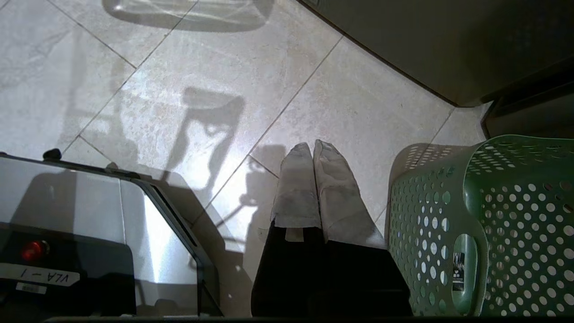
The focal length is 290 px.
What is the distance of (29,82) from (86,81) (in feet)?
0.417

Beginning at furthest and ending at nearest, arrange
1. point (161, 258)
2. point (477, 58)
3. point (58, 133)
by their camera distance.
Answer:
point (58, 133) → point (477, 58) → point (161, 258)

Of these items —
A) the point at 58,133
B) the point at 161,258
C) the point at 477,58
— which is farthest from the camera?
the point at 58,133

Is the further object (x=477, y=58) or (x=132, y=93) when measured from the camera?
(x=132, y=93)

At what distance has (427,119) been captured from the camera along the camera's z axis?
0.720 m

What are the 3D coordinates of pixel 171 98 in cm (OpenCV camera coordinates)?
(-27.6, -14.9, 68.8)

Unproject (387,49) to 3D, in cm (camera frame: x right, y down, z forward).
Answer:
(22.8, -25.8, 67.2)

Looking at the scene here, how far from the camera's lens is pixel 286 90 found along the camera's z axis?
2.318ft

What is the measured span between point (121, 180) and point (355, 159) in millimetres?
493

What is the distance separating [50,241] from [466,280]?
2.645 ft

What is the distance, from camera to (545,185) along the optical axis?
0.534m

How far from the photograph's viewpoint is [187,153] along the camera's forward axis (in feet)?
2.221

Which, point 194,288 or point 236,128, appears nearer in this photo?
point 194,288

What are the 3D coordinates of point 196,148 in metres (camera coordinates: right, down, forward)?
(-0.216, -0.029, 0.679)

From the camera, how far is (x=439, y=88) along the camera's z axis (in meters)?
0.688

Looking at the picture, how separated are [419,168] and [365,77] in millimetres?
263

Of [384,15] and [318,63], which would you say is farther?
[318,63]

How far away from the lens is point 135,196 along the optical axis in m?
0.416

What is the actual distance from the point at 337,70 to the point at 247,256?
1.617ft

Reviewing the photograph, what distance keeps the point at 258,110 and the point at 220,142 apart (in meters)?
0.117

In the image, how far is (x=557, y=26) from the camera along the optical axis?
16.79 inches

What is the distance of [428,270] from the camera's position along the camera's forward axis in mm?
463

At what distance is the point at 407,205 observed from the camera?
0.584 metres
